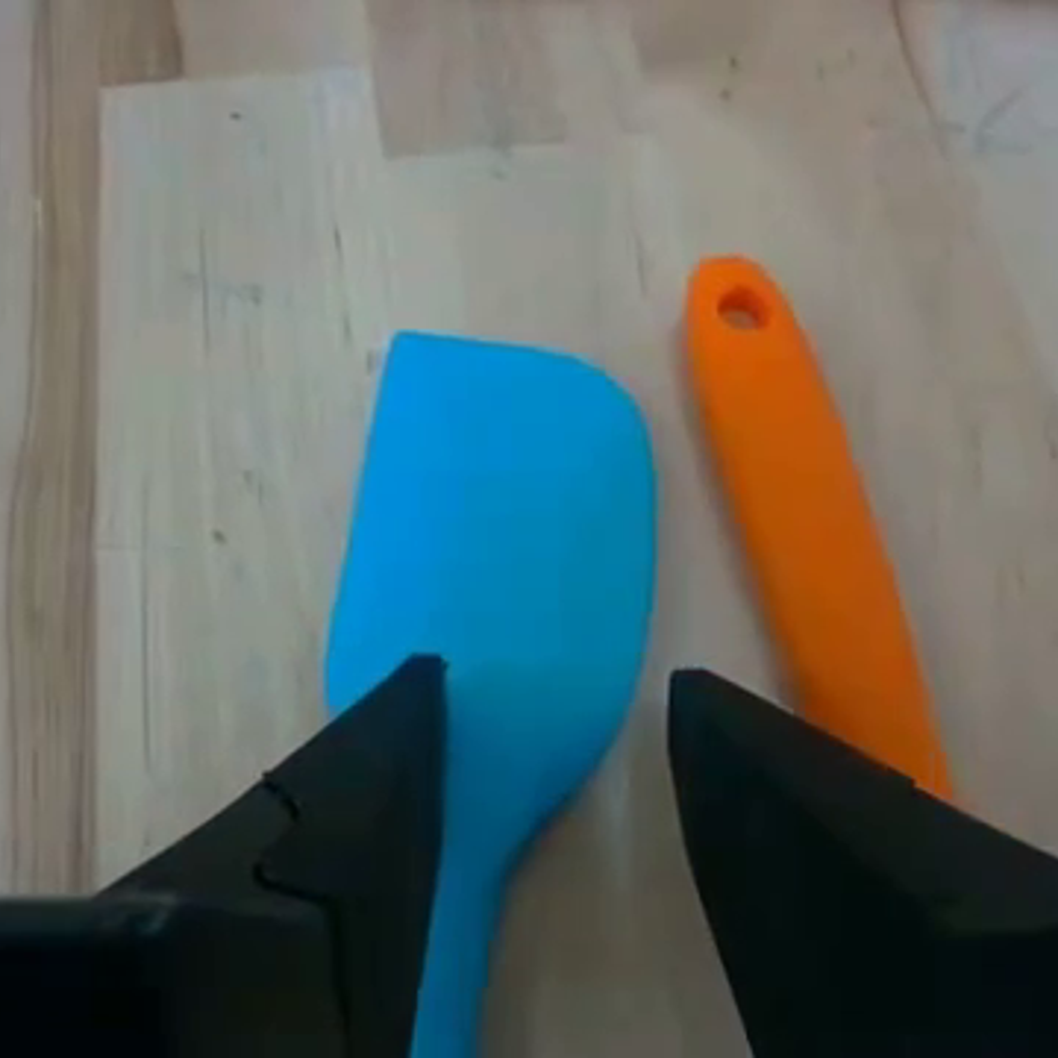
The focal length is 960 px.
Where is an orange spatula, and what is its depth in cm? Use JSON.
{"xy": [768, 409], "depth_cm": 12.2}
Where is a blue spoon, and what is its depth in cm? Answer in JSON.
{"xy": [501, 539], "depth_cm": 11.8}
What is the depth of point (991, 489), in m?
0.126
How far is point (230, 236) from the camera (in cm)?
14.3
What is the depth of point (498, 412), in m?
0.124
